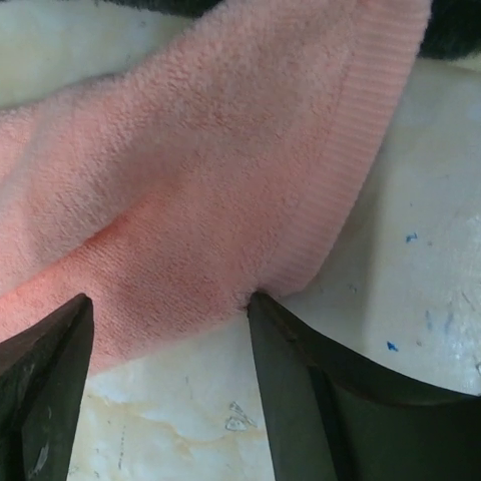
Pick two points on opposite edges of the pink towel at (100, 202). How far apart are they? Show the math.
Physical size ≈ 10.4 cm
Edges: (60, 92), (155, 348)
Apparent size = √((155 - 60)² + (348 - 92)²) = 273 px
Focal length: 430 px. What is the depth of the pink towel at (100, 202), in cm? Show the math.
Distance from the camera = focal length · physical size / apparent size = 430 · 10.4 / 273 = 16.4 cm
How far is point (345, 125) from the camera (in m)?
0.13
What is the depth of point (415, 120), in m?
0.13
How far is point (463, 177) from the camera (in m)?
0.12
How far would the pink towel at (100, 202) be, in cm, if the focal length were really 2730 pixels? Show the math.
Distance from the camera = focal length · physical size / apparent size = 2730 · 10.4 / 273 = 104.0 cm
